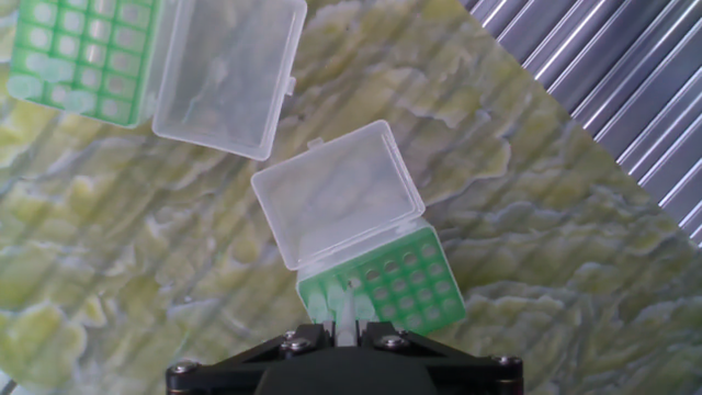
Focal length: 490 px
How far is point column 256, row 97 located from point column 295, row 224 (cm)? Spell it out. Answer: Fourteen centimetres.
Where along the depth axis is point column 122, row 379, counting from the camera (cm)? Spell it out. Answer: Fifty-five centimetres.
Camera distance of point column 295, row 224 (cm)? Spell it out. Answer: Fifty-three centimetres.
point column 256, row 97 further than 90 centimetres from cam
True or false? Answer: False.
